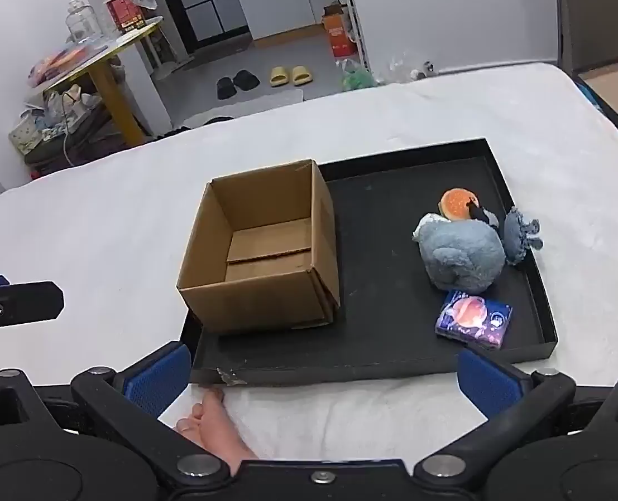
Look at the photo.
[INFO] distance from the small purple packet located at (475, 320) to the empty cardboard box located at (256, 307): 225 mm
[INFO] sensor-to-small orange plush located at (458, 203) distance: 495 mm
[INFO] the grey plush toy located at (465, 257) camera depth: 390 mm
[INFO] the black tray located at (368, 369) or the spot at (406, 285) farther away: The spot at (406, 285)
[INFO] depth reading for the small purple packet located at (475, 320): 393 mm
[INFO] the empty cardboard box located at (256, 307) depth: 432 mm
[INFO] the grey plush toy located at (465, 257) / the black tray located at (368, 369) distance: 144 mm
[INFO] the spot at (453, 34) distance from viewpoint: 1537 mm
